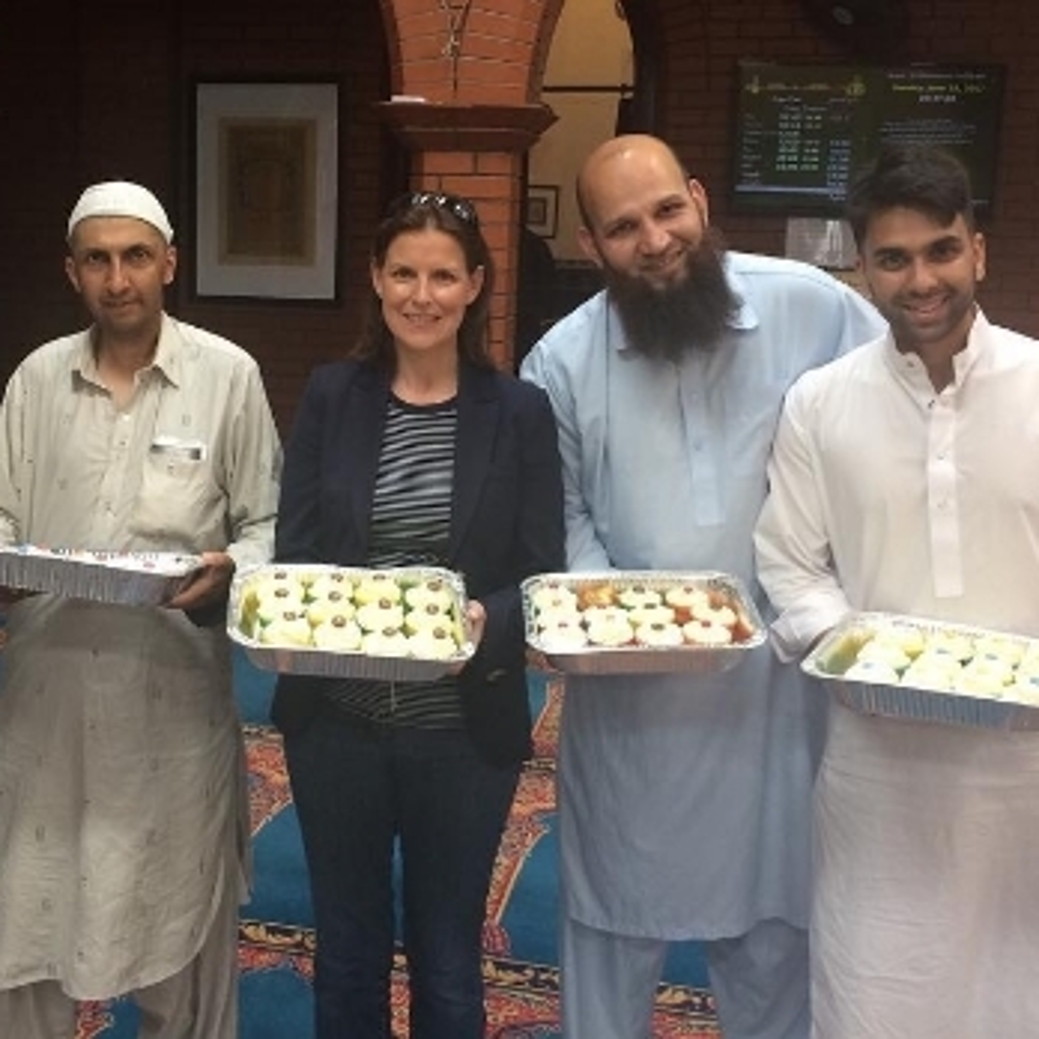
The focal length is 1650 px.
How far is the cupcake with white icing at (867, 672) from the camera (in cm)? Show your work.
Endpoints: (845, 671), (900, 675)
True span ~ 8.1 cm
Span in pixels = sqrt((900 - 845)**2 + (675 - 671)**2) = 55 px
Depth = focal length * true span / span in pixels = 1650 * 8.1 / 55 = 243.0 cm
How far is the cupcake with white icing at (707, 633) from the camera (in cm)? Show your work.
Endpoints: (681, 630), (732, 637)
True span ~ 8.3 cm
Span in pixels = sqrt((732 - 681)**2 + (637 - 630)**2) = 51 px
Depth = focal length * true span / span in pixels = 1650 * 8.3 / 51 = 268.5 cm
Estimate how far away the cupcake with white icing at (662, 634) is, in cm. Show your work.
Endpoints: (635, 637), (683, 635)
True span ~ 7.8 cm
Span in pixels = sqrt((683 - 635)**2 + (637 - 635)**2) = 48 px
Depth = focal length * true span / span in pixels = 1650 * 7.8 / 48 = 268.1 cm
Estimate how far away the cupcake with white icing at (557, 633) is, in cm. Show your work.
Endpoints: (534, 636), (586, 636)
True span ~ 8.4 cm
Span in pixels = 586 - 534 = 52 px
Depth = focal length * true span / span in pixels = 1650 * 8.4 / 52 = 266.5 cm
